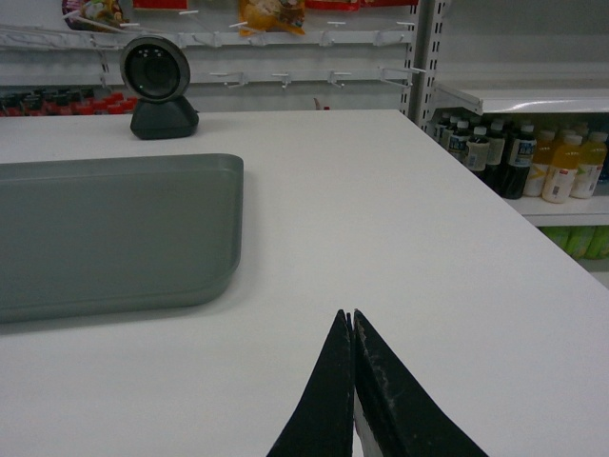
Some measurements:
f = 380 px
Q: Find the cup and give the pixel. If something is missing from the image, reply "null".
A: null
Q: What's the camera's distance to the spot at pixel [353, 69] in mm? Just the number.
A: 1216
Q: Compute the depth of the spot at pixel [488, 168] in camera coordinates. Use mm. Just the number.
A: 1105
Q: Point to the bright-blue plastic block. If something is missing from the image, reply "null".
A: null
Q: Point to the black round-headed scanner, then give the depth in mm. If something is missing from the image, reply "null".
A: [161, 86], 552 millimetres
